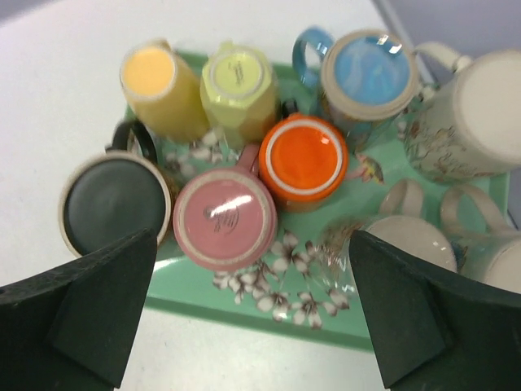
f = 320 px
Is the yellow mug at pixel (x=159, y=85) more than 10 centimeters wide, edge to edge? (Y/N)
N
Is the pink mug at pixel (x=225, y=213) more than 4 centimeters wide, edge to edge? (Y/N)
Y
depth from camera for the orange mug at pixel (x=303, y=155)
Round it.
29 centimeters
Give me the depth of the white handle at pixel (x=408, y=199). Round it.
28 centimeters
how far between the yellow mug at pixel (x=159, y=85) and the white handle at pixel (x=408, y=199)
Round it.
25 centimeters
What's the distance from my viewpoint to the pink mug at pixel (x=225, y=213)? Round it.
26 centimeters
